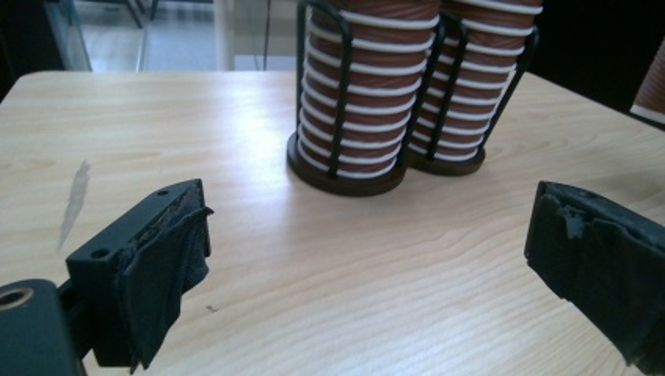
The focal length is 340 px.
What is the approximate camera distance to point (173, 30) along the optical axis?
2865 millimetres

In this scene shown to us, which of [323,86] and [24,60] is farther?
[24,60]

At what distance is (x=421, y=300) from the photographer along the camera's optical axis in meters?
0.202

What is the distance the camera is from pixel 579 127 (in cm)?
47.3

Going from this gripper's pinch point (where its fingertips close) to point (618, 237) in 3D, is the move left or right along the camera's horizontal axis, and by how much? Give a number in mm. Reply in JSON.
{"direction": "right", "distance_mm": 47}

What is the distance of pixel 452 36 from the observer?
258 mm

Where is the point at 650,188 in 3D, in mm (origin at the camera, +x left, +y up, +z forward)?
(-332, -1, 353)

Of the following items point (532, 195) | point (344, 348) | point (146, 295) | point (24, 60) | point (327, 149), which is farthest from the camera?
point (24, 60)

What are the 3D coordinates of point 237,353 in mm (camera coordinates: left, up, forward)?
(46, -79, 163)

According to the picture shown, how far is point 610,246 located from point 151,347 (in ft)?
0.311

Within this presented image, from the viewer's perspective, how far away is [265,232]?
0.229 m

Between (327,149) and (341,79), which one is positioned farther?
(327,149)

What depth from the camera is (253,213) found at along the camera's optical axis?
0.794 ft

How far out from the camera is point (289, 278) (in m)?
0.202

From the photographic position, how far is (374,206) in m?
0.268

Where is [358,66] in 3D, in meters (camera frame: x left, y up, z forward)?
(-0.016, 0.077, 0.215)

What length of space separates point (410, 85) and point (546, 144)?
0.268 metres

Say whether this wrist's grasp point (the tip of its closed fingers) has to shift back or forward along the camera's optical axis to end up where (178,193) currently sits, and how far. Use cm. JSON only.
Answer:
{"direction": "back", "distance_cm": 3.1}

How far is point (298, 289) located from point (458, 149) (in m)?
0.199

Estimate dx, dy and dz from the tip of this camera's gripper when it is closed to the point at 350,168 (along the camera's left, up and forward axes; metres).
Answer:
(-0.004, 0.023, 0.153)

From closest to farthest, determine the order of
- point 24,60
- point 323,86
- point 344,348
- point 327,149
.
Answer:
point 344,348 → point 323,86 → point 327,149 → point 24,60

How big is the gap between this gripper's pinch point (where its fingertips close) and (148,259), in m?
0.066

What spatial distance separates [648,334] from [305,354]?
13.8 centimetres

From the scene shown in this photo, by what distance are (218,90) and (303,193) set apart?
8.47 inches

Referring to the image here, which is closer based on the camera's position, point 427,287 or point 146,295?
point 146,295

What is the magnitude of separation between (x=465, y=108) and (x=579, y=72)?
1.245 m

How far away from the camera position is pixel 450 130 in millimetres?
298
